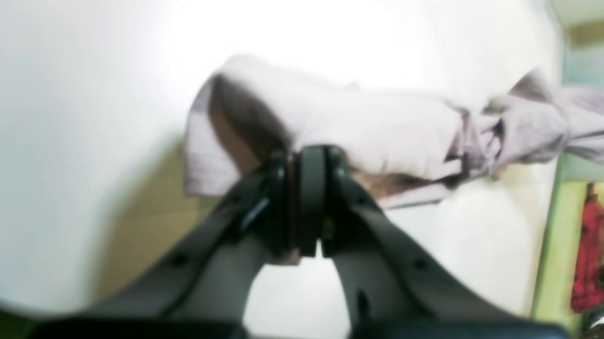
- the spot at pixel <533, 174> or the spot at pixel <273, 309> nearer to camera
- The spot at pixel <273, 309> is closer to the camera.
- The spot at pixel <185, 110> is how far from the spot at pixel <533, 174>? Answer in m.
- Just about 0.676 m.
- Depth to the spot at pixel <43, 9>, please. Answer in m.
- I'd say 0.161 m.
- Which is closest to the camera between the spot at pixel <240, 258> and the spot at pixel <185, 110>?
- The spot at pixel <240, 258>, by the look of it.
- Depth of the spot at pixel <462, 60> from the viewer? Answer in m.
- 0.419 m from the camera.
- What distance separates the spot at pixel <564, 24> from the camera? Answer in m.
- Roughly 0.674 m.
